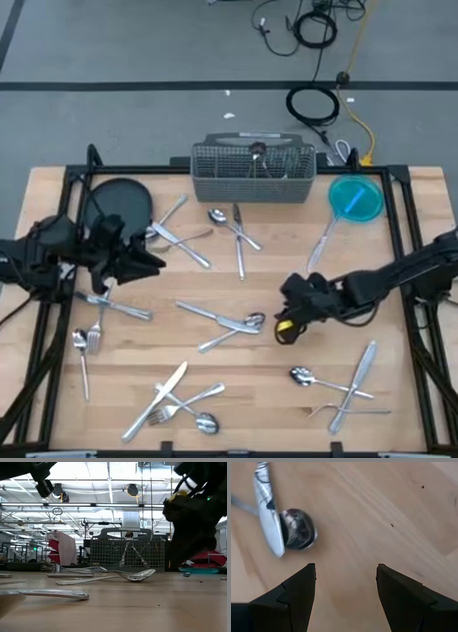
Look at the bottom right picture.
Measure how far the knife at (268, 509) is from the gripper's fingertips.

4.1in

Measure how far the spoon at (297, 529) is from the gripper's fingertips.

2.3in

